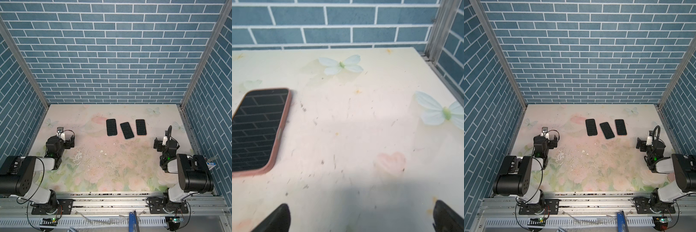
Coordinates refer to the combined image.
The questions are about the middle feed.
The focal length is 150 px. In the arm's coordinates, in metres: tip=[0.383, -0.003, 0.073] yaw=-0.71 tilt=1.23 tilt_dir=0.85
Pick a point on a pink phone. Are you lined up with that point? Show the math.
Pink phone: at (249, 132)
Spot straight below the gripper: (356, 231)
Error right in the image ≈ -0.149 m
Error up in the image ≈ 0.106 m
Image right, in the arm's axes = (cos(yaw), sin(yaw)) = (cos(-0.71), sin(-0.71)) = (0.758, -0.652)
Image up, in the arm's axes = (-sin(yaw), cos(yaw)) = (0.652, 0.758)
Move = error right · image right + error up · image up = -0.149 · (0.758, -0.652) + 0.106 · (0.652, 0.758) = (-0.044, 0.177) m
Target = tip + move = (0.383, -0.003) + (-0.044, 0.177) = (0.339, 0.174) m
Distance to move = √((-0.044)² + 0.177²) = 0.182 m
Lined up (within 0.02 m)? 0.182 ≥ 0.02, so no
